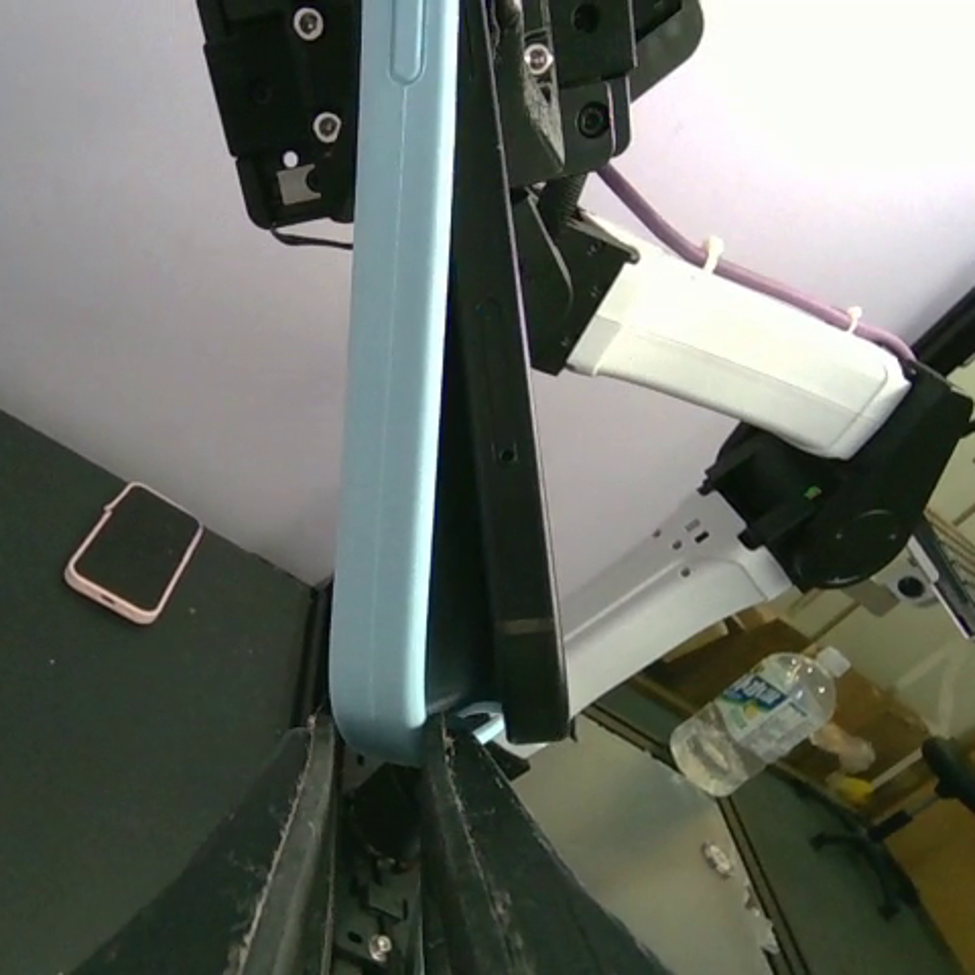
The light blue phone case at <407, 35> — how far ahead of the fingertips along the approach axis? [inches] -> 1.3 inches
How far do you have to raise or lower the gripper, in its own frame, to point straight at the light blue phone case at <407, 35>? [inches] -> up 3.1 inches
